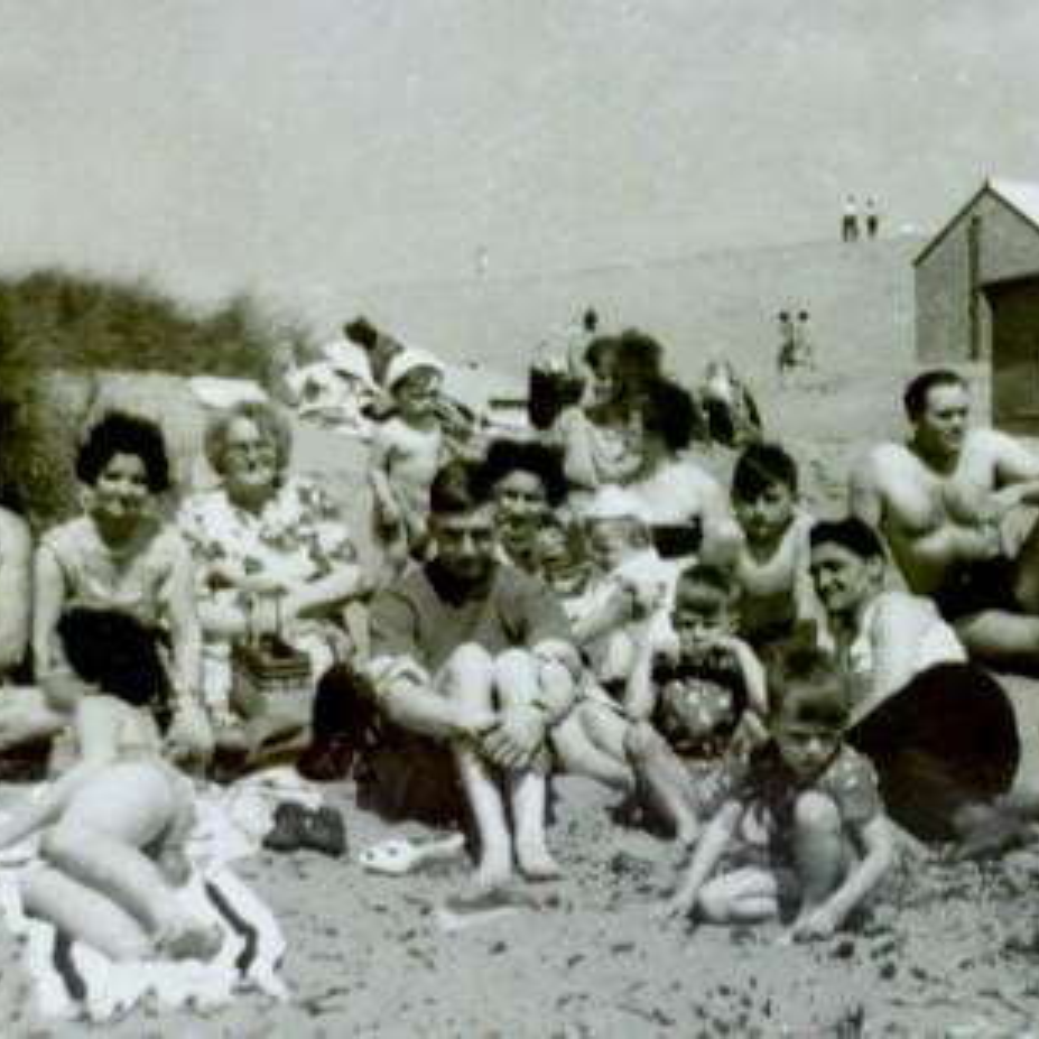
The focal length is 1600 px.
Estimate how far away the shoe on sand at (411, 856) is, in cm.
418.0
